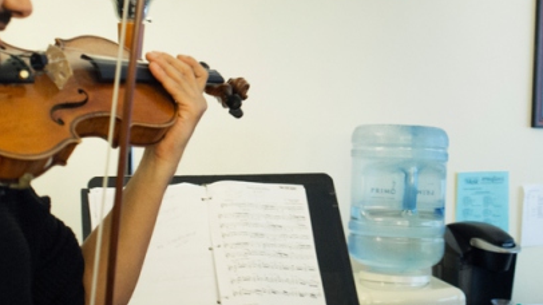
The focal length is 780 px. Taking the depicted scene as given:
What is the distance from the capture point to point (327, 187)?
196cm

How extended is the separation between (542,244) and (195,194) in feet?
5.69

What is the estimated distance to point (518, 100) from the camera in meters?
3.00

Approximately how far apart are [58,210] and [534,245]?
181 cm

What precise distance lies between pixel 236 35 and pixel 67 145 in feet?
5.04

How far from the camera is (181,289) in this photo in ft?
5.68

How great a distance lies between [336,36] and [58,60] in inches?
63.7

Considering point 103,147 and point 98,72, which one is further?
point 103,147

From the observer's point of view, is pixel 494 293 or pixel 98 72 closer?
pixel 98 72

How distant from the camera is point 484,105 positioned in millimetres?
2941

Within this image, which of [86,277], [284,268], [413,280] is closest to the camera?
[86,277]

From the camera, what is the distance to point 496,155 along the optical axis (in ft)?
9.73

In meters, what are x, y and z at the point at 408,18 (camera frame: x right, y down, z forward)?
(0.50, -0.49, 2.80)

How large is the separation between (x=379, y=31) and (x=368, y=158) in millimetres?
456

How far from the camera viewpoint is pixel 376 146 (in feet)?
9.01

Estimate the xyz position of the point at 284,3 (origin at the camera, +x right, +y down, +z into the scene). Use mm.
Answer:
(45, -504, 2633)

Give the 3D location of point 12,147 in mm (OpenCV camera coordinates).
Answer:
(-327, -7, 1026)

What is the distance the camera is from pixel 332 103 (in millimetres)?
2709

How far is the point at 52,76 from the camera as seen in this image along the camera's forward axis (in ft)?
3.92

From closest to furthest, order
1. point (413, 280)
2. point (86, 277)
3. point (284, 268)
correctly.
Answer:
point (86, 277), point (284, 268), point (413, 280)

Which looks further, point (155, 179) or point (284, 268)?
point (284, 268)

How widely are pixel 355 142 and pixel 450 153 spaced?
0.41 m

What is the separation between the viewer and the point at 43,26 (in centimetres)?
238
